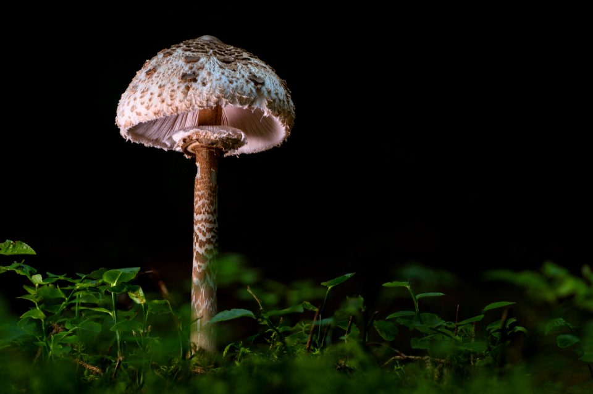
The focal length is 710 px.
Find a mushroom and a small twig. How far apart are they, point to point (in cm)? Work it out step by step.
Mushroom: pixel (207, 129), depth ≈ 53.9 cm
Small twig: pixel (412, 358), depth ≈ 42.8 cm
Gap in the image plane ≈ 20.2 cm
Depth gap = 53.9 - 42.8 = 11.1 cm
Total distance = sqrt(gap in the image plane^2 + depth gap^2) = sqrt(20.2^2 + 11.1^2) = 23.0 cm
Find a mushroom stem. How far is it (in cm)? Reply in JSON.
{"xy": [204, 247], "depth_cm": 52.7}
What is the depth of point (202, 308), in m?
0.515
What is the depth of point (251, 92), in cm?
49.9
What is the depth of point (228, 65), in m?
0.505
